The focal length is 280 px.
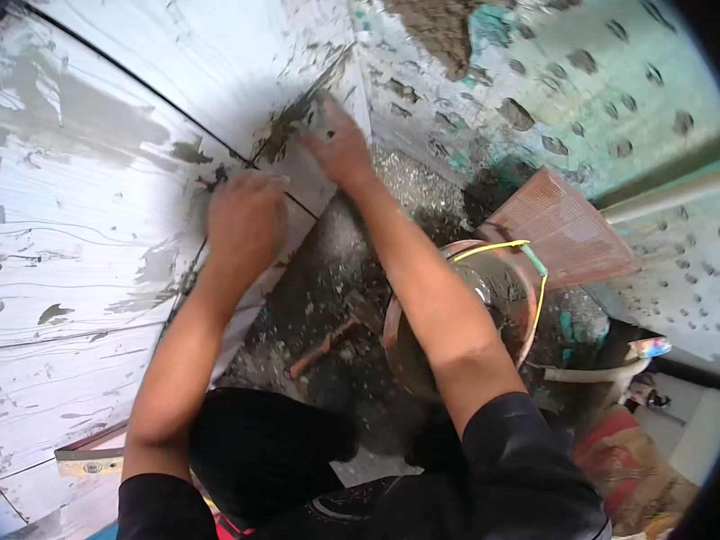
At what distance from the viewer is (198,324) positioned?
0.232m

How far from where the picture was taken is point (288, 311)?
2.208 ft

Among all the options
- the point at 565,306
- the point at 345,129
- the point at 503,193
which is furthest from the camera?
the point at 565,306

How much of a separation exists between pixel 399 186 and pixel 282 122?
400mm

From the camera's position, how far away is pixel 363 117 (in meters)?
0.532

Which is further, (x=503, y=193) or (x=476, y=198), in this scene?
(x=476, y=198)

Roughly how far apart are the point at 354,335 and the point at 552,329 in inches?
21.25

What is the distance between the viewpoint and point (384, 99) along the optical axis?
45.1 centimetres

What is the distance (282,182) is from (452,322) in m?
0.231

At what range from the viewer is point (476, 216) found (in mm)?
635

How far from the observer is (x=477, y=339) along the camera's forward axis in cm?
26.4

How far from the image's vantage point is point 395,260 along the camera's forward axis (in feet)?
1.019

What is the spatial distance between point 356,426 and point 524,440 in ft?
1.813

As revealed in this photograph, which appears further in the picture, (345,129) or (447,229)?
(447,229)

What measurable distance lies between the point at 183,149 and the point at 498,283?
1.820 ft

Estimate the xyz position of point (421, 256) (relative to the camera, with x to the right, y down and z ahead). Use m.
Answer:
(0.067, -0.015, 0.296)

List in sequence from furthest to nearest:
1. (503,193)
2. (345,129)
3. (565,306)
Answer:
1. (565,306)
2. (503,193)
3. (345,129)

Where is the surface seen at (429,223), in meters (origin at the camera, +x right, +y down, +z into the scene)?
(0.168, -0.112, 0.655)

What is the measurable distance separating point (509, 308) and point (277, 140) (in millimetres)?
511

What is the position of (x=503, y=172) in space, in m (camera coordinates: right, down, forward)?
(0.271, -0.180, 0.445)

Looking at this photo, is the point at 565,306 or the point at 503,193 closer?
the point at 503,193

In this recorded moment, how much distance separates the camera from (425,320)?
0.294 metres

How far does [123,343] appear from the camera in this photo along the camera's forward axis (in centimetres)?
24.7
